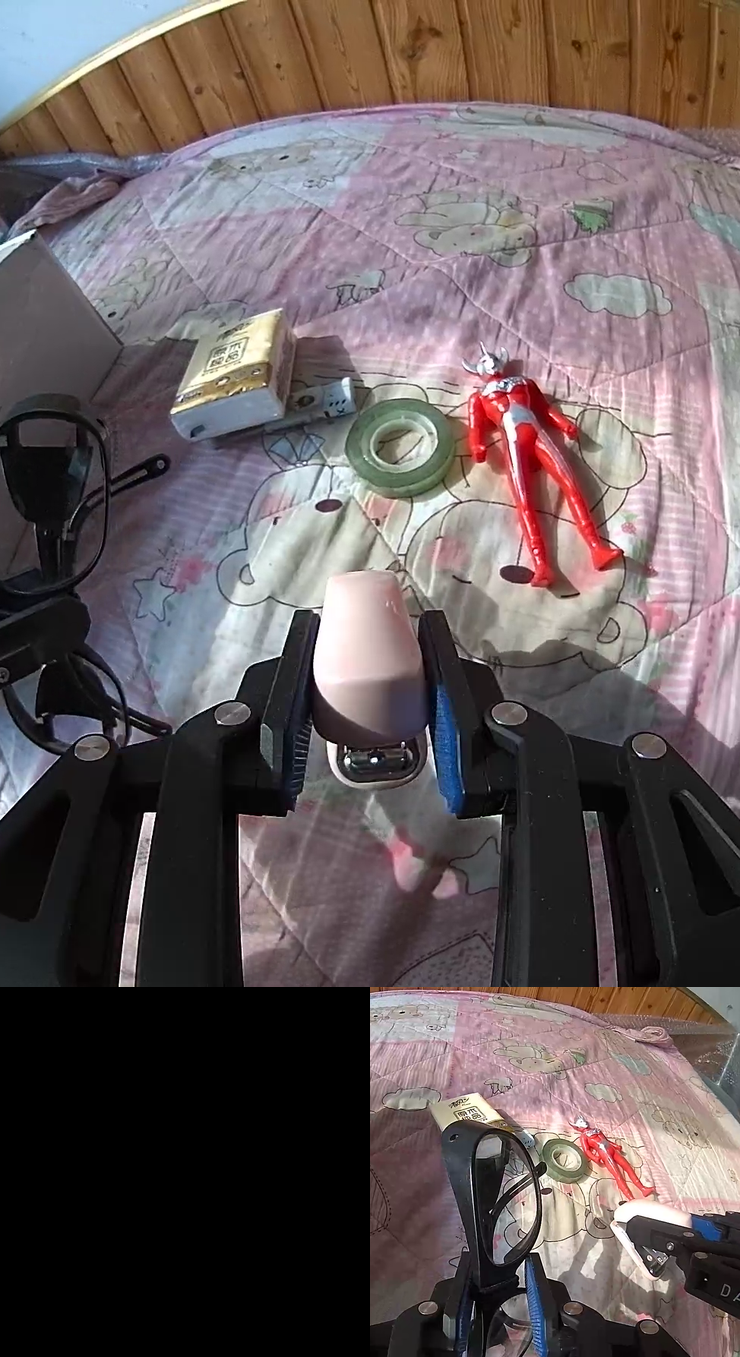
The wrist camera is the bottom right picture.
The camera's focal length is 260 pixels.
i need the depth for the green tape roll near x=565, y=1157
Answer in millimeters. Close to 263 millimeters.
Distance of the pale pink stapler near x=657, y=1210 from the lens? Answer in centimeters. Approximately 16 centimeters.
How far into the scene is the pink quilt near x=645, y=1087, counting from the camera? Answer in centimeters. Its depth is about 44 centimeters.
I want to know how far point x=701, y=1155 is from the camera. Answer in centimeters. Roughly 39 centimeters from the viewpoint.
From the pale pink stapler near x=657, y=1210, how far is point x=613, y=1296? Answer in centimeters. approx 8 centimeters
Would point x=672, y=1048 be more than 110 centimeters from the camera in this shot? no
